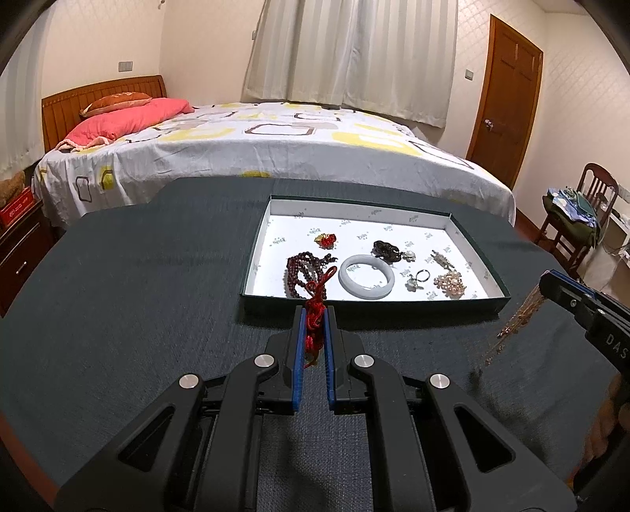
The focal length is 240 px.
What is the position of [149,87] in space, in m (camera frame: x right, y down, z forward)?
(-1.365, -1.378, 1.281)

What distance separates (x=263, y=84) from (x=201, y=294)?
186.8 centimetres

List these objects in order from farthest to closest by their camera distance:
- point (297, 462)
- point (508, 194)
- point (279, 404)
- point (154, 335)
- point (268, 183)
point (508, 194)
point (268, 183)
point (154, 335)
point (297, 462)
point (279, 404)

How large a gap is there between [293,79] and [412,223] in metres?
1.689

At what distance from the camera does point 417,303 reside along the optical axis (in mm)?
222

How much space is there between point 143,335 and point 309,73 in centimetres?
190.9

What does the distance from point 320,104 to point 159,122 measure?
46.70 inches

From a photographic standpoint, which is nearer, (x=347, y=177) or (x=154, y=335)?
(x=154, y=335)

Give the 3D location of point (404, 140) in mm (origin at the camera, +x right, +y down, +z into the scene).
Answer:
(340, -434, 803)

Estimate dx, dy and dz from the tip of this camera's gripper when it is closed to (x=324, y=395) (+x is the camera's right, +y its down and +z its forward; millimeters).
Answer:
(8, 82, 46)

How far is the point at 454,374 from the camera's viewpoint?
0.631ft

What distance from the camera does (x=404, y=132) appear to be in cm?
115.5

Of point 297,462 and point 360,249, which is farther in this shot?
point 360,249

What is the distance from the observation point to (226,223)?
356 mm

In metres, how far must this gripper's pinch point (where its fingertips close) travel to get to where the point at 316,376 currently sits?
0.092

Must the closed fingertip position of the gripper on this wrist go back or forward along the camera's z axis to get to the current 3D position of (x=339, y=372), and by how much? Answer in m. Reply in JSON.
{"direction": "back", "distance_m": 0.056}

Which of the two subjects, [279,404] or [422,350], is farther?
[422,350]

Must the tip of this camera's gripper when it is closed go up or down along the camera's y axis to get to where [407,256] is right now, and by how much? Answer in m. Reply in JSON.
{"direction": "up", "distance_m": 0.032}

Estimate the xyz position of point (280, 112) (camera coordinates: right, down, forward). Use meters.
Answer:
(-0.185, -0.751, 1.124)

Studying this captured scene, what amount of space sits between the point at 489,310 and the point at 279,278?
267 millimetres

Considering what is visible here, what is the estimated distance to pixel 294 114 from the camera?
1.073 m

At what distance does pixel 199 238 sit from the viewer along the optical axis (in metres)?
0.320

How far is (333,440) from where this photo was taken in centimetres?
14.5

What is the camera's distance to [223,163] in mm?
575

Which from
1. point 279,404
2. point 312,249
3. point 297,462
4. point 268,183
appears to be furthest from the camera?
point 268,183

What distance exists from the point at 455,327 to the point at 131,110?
1521 mm

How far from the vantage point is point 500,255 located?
0.370m
